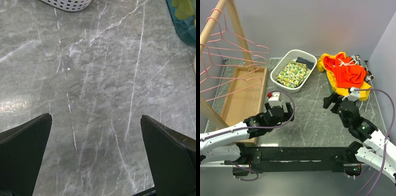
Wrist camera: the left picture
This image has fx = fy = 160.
Question: how much to nudge the hand left or right for the teal bin at (188, 34)
(Unit: mm) Roughly is fine.
Answer: Right: 213 millimetres

Question: From the fingertips, how far forward (along the gripper axis) is the teal bin at (188, 34) (mm)? Roughly is fine.
Answer: 288 millimetres

